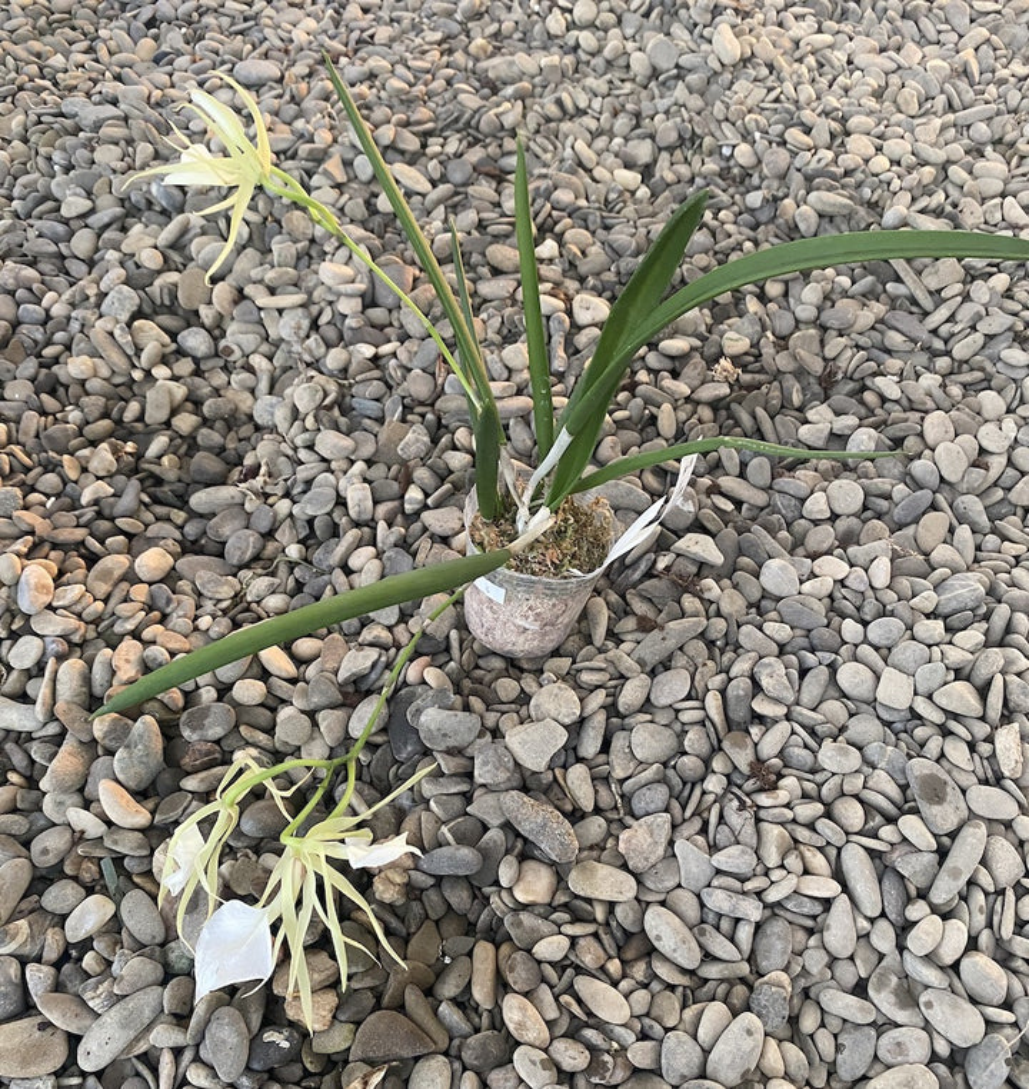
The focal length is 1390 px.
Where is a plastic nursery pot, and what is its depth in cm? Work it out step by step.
Position in the image: (522, 605)
Edges: (473, 582), (572, 628)
Size in the image = √((572 - 473)² + (628 - 582)²) = 109 px
Physical size ≈ 7.2 cm
Depth = focal length · physical size / size in the image = 1390 · 7.2 / 109 = 91.8 cm
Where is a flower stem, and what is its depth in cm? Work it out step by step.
Position in the image: (370, 265)
Edges: (273, 167), (476, 402)
Size in the image = √((476 - 273)² + (402 - 167)²) = 311 px
Physical size ≈ 18.0 cm
Depth = focal length · physical size / size in the image = 1390 · 18.0 / 311 = 80.5 cm
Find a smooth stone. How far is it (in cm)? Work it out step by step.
Position in the image: (119, 1029)
Edges: (80, 1066), (162, 986)
Size in the image = √((162 - 80)² + (1066 - 986)²) = 115 px
Physical size ≈ 6.7 cm
Depth = focal length · physical size / size in the image = 1390 · 6.7 / 115 = 81.0 cm
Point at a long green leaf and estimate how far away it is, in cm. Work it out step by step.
Position in the image: (307, 623)
Edges: (93, 715), (508, 552)
Size in the image = √((508 - 93)² + (715 - 552)²) = 446 px
Physical size ≈ 22.7 cm
Depth = focal length · physical size / size in the image = 1390 · 22.7 / 446 = 70.7 cm
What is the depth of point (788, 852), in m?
0.89
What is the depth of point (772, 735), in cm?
93.3
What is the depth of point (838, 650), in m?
0.98
